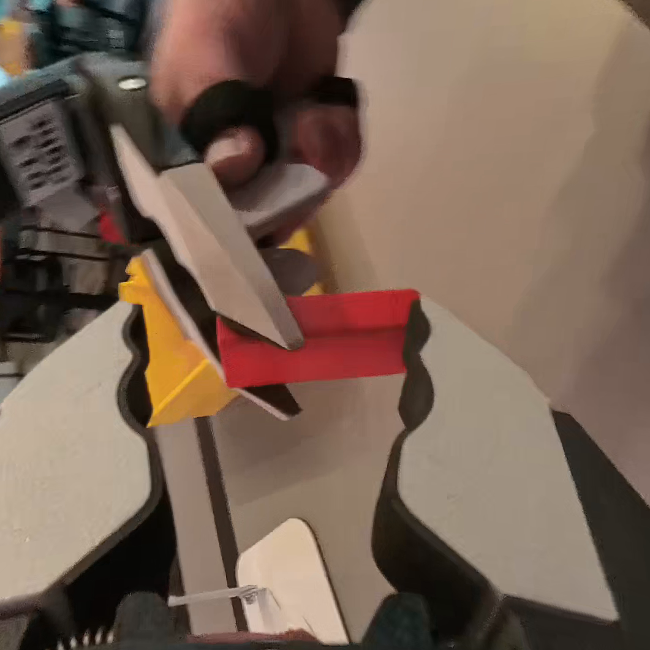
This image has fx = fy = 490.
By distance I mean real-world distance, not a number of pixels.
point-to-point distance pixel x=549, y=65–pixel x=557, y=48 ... 1.0 cm
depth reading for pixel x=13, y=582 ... 5.7 cm
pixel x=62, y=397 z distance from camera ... 8.6 cm
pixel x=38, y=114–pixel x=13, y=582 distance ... 19.8 cm
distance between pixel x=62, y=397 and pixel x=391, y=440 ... 33.7 cm
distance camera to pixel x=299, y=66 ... 20.9 cm
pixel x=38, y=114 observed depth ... 19.4 cm
